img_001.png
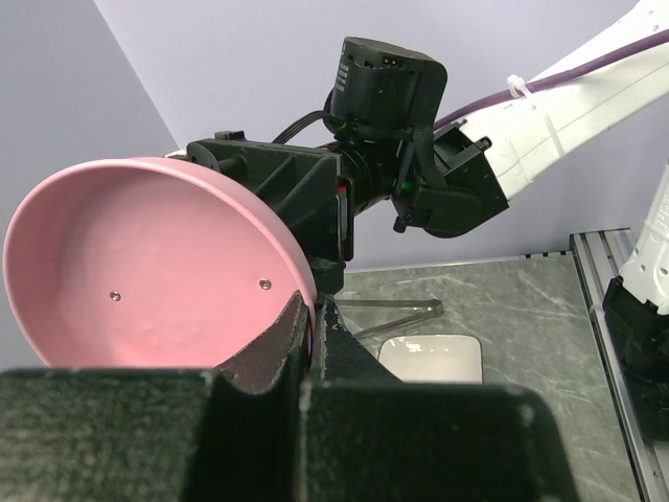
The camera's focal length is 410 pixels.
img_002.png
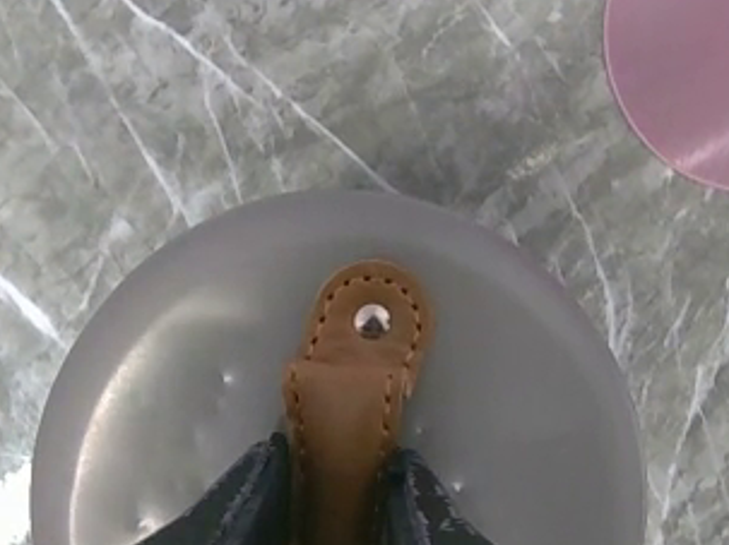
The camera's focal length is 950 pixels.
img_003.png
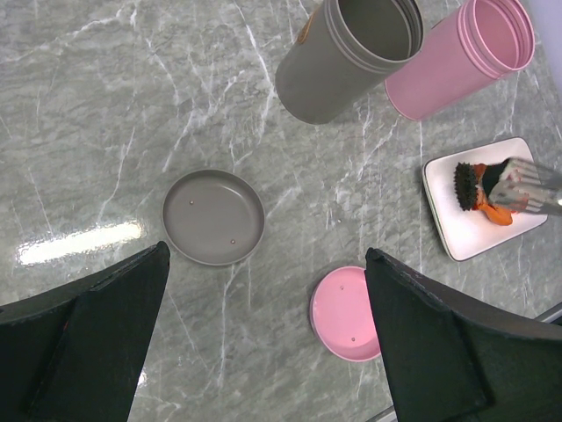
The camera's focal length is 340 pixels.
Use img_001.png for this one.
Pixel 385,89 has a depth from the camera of 0.258 m.
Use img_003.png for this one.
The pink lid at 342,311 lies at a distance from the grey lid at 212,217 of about 0.201 m.
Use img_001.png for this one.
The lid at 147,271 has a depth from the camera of 0.161 m.
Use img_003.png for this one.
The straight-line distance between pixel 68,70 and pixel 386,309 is 0.405 m.
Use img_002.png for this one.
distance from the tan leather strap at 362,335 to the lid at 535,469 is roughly 0.038 m
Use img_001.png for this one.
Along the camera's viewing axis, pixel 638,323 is 0.437 m out.
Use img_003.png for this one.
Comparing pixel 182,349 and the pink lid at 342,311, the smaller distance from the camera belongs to pixel 182,349.
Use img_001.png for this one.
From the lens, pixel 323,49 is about 0.653 m away.
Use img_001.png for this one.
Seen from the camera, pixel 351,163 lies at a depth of 0.274 m.
